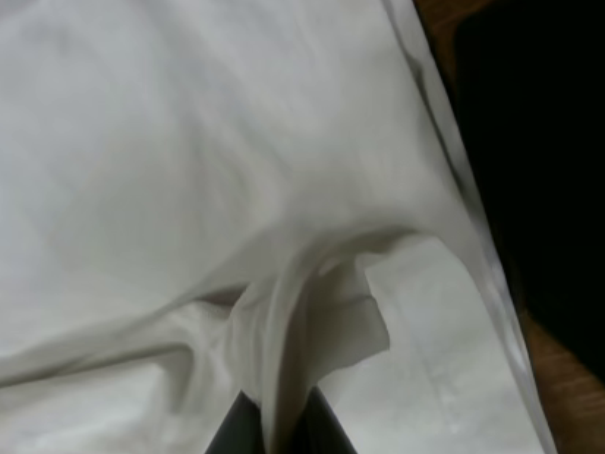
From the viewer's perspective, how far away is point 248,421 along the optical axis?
0.07m

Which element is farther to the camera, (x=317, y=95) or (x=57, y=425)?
(x=57, y=425)

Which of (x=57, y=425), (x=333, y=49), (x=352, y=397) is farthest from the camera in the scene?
(x=57, y=425)

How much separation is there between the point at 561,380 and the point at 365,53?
0.12 metres

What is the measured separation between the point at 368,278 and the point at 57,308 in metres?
0.13

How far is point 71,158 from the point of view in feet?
0.58

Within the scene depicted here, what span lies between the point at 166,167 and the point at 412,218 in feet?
0.28

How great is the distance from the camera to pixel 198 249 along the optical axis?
16.9 cm

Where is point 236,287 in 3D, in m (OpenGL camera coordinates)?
(-0.023, -0.022, -0.168)

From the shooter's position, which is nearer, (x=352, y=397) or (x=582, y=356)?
(x=582, y=356)

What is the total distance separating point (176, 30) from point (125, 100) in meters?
0.03

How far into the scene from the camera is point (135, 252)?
0.18 meters

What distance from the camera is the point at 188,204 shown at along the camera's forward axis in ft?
0.55

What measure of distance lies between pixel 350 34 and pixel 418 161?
4.3 centimetres

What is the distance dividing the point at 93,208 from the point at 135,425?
0.09 meters

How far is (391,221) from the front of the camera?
149mm

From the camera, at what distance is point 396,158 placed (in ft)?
0.48

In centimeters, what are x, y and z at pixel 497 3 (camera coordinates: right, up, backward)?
(5.3, 6.1, -13.1)

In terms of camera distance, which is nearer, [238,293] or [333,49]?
[333,49]

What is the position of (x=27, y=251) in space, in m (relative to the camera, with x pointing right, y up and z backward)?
(-0.112, -0.010, -0.189)

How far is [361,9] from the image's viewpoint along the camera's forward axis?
0.14m

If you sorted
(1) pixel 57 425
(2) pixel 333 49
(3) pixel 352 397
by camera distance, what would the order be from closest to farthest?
1. (2) pixel 333 49
2. (3) pixel 352 397
3. (1) pixel 57 425

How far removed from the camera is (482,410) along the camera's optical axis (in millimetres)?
157
